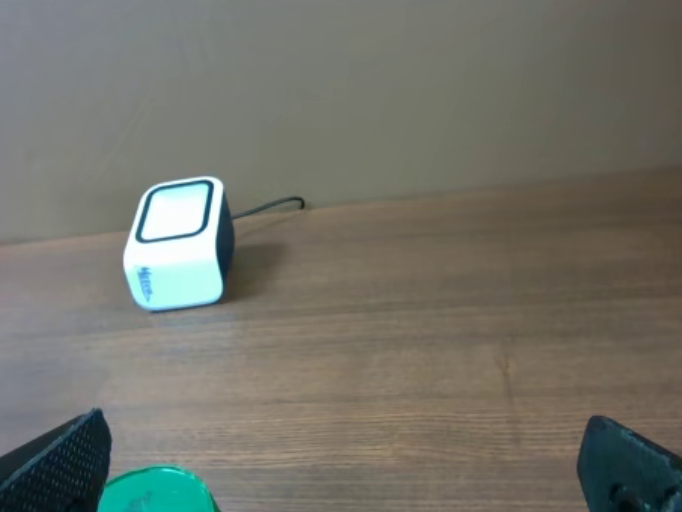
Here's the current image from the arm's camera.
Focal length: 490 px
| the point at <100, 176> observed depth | 0.635 metres. |
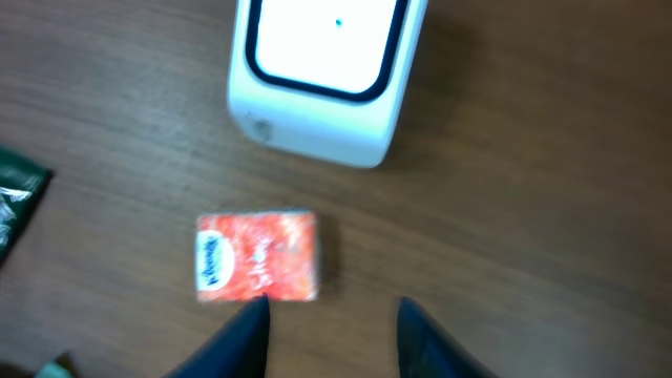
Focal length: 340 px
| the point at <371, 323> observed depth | 0.226 metres. |
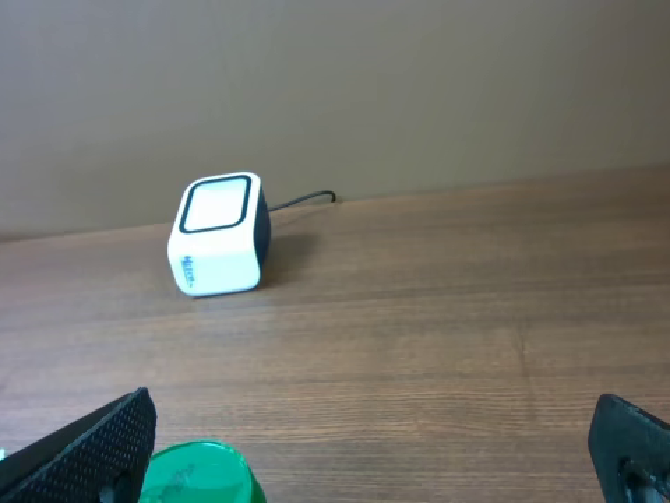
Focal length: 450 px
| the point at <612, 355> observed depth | 0.303 metres. |
